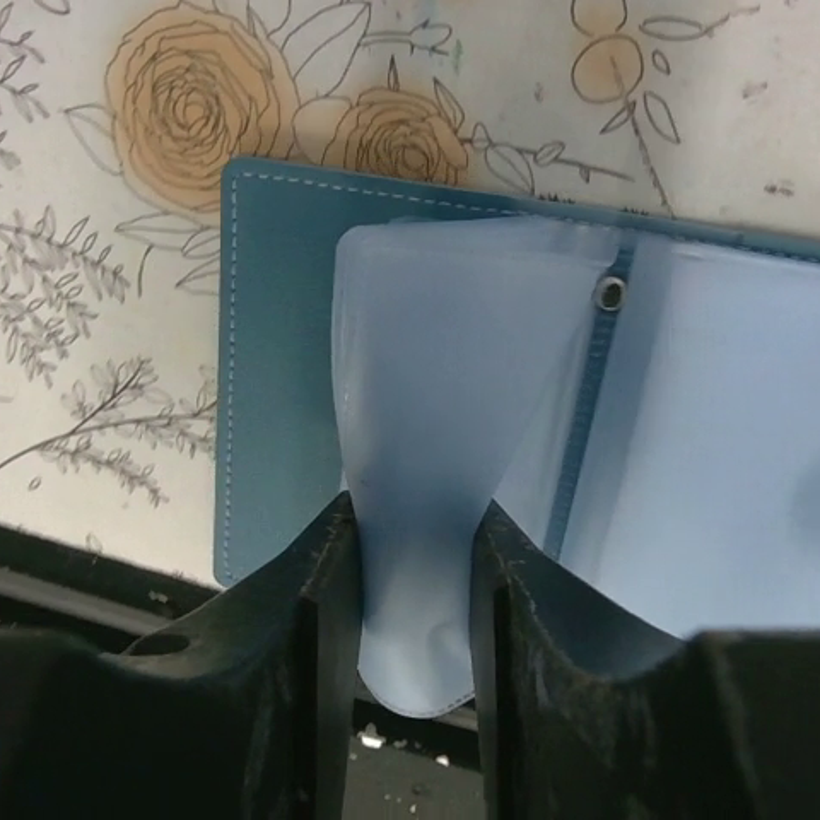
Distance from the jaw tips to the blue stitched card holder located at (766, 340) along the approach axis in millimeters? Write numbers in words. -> Eighteen millimetres.
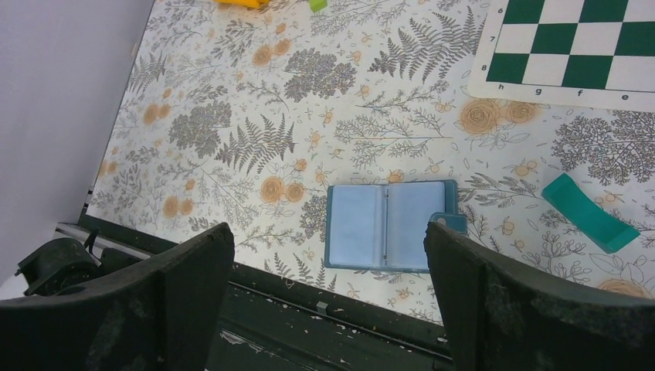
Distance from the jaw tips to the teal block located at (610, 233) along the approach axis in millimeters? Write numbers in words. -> Seventy-three millimetres.
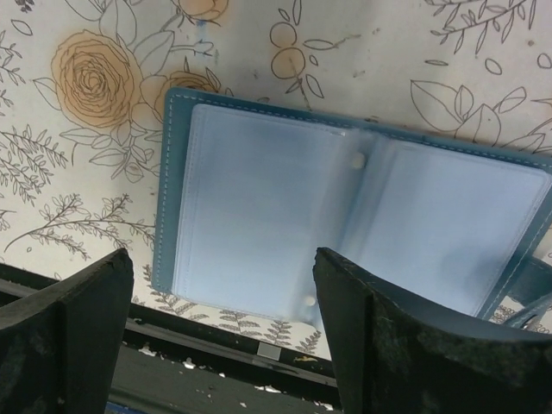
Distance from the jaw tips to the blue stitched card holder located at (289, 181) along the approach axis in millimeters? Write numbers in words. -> Twenty-three millimetres.
